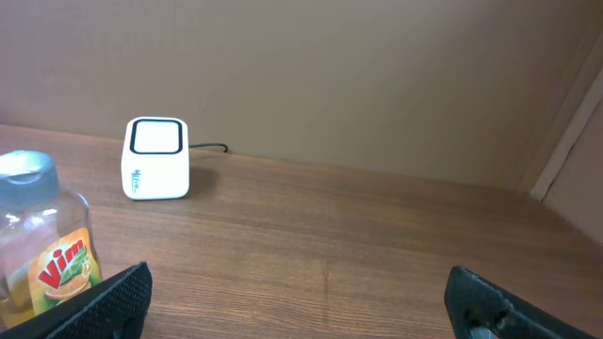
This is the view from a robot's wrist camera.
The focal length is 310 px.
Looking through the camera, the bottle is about 7.8 inches away.
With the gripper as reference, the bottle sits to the left.
